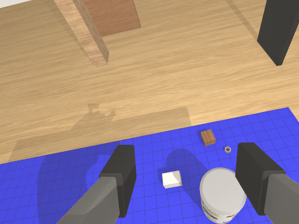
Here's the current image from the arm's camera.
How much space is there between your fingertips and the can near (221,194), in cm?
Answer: 17.8 cm
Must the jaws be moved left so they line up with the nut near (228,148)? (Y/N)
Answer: N
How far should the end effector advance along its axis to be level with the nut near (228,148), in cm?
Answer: 27.8 cm
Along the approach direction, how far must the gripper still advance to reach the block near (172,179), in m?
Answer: 0.221 m
